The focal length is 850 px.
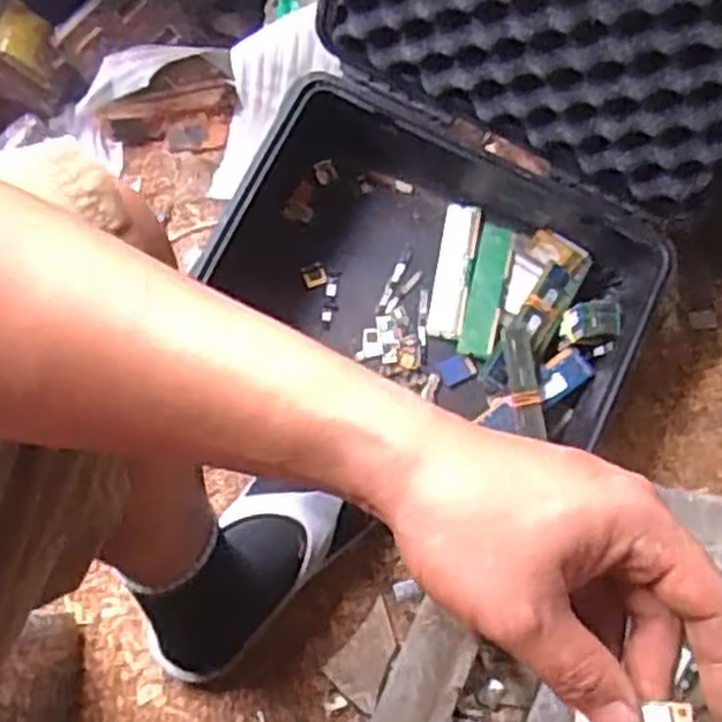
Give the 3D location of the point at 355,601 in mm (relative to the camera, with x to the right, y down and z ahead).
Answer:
(-4, 215, 764)

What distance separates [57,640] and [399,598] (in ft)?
0.992

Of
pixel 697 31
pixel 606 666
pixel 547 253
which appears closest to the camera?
pixel 606 666

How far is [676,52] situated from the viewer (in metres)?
0.608

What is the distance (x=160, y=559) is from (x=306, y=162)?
1.367 feet

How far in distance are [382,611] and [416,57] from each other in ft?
1.580

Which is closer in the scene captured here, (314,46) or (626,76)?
(626,76)

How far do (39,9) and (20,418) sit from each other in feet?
2.234

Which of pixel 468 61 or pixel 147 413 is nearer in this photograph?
pixel 147 413

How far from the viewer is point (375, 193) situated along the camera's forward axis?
0.835 metres

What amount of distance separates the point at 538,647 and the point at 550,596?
16 mm

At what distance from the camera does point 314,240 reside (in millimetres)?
836

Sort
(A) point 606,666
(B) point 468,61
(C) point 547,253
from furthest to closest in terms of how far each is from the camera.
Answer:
(C) point 547,253, (B) point 468,61, (A) point 606,666

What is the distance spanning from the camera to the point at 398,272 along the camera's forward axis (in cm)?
80.8

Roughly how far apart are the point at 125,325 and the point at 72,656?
0.578 metres

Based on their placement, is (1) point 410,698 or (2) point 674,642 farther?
(1) point 410,698

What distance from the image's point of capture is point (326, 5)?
700 millimetres

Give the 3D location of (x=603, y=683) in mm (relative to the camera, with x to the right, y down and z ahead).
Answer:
(78, 103, 270)

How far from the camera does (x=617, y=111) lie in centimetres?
66.9

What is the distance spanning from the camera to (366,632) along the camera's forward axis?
758 millimetres

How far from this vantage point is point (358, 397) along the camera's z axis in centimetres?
28.1

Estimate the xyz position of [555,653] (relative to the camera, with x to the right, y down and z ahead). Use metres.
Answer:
(0.060, 0.091, 0.262)

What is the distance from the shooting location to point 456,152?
764 millimetres
